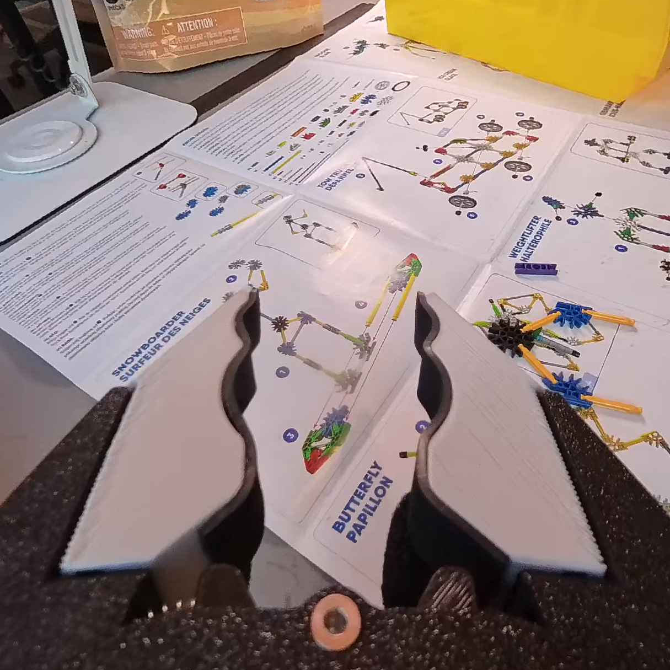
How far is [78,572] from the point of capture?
61 mm

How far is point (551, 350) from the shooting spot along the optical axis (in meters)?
0.221

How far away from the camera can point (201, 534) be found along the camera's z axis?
0.066 meters

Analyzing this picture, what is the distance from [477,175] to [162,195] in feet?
0.761

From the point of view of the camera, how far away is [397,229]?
28.7 cm

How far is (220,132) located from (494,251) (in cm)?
26.0

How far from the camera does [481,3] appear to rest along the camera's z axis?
15.32 inches

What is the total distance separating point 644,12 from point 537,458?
0.378m

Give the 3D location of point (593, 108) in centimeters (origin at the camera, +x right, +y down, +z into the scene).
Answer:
(21.1, -18.4, 35.7)

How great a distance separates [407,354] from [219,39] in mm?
421

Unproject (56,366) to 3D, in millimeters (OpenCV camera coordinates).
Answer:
(-149, 17, 242)

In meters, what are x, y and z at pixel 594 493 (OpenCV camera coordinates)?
(0.042, 0.026, 0.071)

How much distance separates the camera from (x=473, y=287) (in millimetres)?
251

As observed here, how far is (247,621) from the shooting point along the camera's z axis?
2.05 inches

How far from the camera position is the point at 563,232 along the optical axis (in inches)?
10.73

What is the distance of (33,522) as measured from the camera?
6.7 cm
